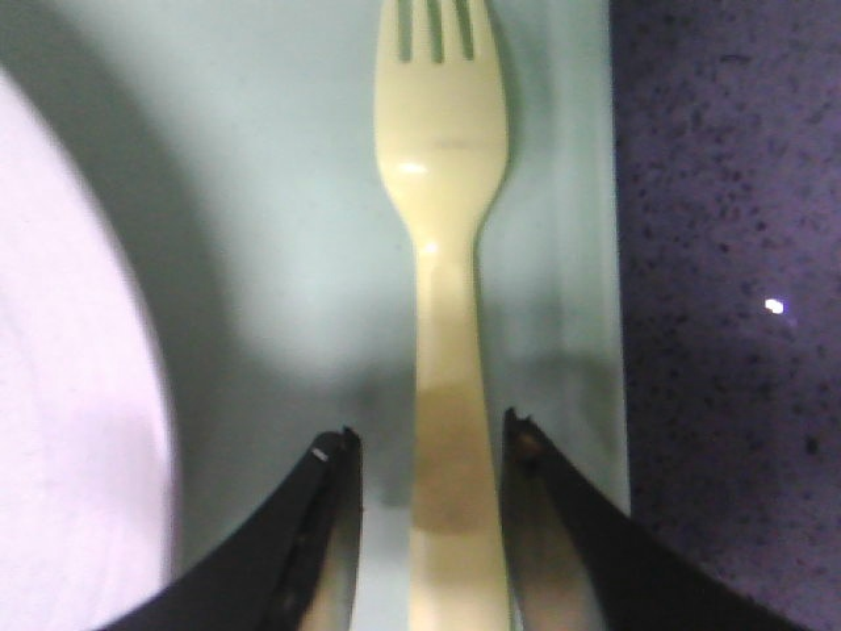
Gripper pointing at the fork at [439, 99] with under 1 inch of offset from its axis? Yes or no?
no

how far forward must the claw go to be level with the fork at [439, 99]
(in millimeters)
38 millimeters

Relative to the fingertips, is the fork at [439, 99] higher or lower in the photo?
higher

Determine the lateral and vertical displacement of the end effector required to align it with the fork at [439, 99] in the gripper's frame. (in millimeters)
right by 1 millimeter; up by 63 millimeters

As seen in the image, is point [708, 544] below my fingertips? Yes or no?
yes

